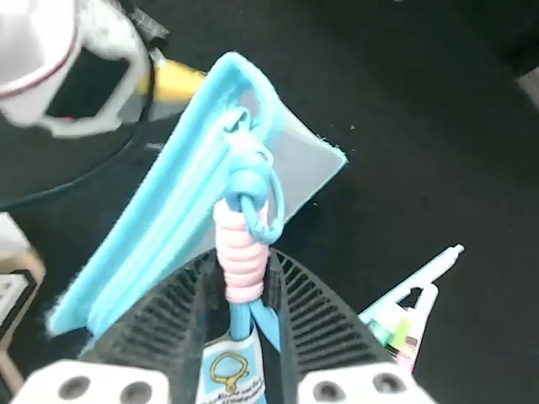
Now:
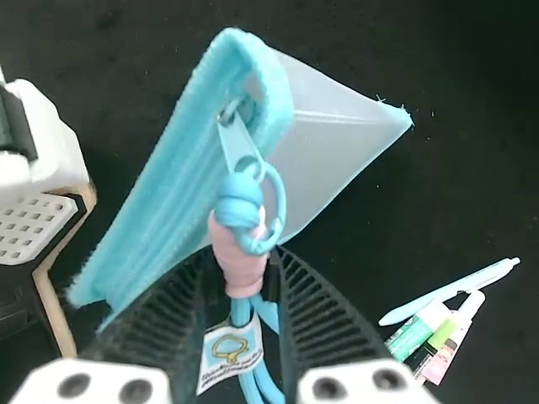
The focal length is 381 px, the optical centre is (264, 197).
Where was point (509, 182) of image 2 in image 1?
[439, 176]
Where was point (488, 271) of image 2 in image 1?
[436, 262]
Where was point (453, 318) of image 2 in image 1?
[409, 316]
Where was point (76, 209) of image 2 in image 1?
[25, 284]
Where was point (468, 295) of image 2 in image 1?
[421, 290]
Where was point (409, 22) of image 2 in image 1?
[317, 49]
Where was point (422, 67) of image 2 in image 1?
[336, 87]
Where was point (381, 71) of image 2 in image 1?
[299, 98]
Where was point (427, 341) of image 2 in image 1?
[388, 343]
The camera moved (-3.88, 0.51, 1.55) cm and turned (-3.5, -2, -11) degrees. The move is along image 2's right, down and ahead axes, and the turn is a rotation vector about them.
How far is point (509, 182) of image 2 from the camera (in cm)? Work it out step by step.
In image 1: (439, 176)
Lens distortion: small
Corrected for the turn = (439, 176) rotated by (3.5, 2, 11) degrees = (459, 188)
Disparity in x = 459 − 509 = -50 px
Pixels from centre = 459 − 264 = 195 px
Depth = (focal length × move right − pixels from centre × move ahead) ÷ disparity = (381 × (-3.88) − 195 × 1.55) ÷ (-50) = (-1478.28 − 302.25) ÷ (-50) = -1780.53 ÷ (-50) = 35.6 cm
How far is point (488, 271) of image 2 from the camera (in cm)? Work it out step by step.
In image 1: (436, 262)
Lens distortion: small
Corrected for the turn = (436, 262) rotated by (3.5, 2, 11) degrees = (437, 272)
Disparity in x = 437 − 488 = -51 px
Pixels from centre = 437 − 264 = 173 px
Depth = (focal length × move right − pixels from centre × move ahead) ÷ disparity = (381 × (-3.88) − 173 × 1.55) ÷ (-51) = (-1478.28 − 268.15) ÷ (-51) = -1746.43 ÷ (-51) = 34.2 cm
